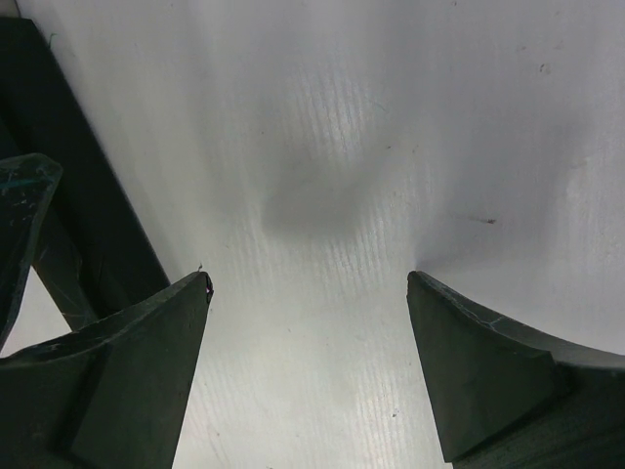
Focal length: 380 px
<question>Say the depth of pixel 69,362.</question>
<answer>about 6.5cm</answer>
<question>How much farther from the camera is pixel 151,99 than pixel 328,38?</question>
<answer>about 3.6cm</answer>
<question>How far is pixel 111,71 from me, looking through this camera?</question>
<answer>about 17.0cm</answer>
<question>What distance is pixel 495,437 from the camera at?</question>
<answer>about 7.9cm</answer>
